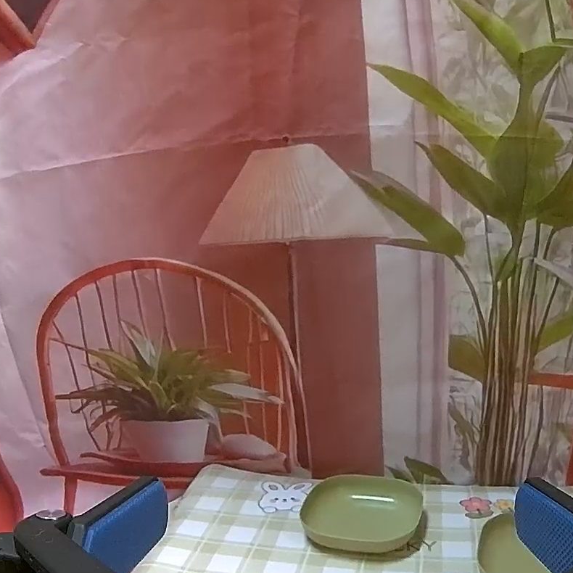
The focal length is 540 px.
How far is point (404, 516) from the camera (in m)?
0.66
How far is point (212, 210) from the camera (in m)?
0.66
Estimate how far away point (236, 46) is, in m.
0.58
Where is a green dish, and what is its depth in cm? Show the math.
Position in the image: (347, 513)
Edges: (301, 507), (420, 520)
Span in the image = √((420 − 301)² + (520 − 507)²) = 120 px
Physical span ≈ 14.8 cm
Depth = focal length × physical span / span in the image = 540 × 14.8 / 120 = 66.6 cm
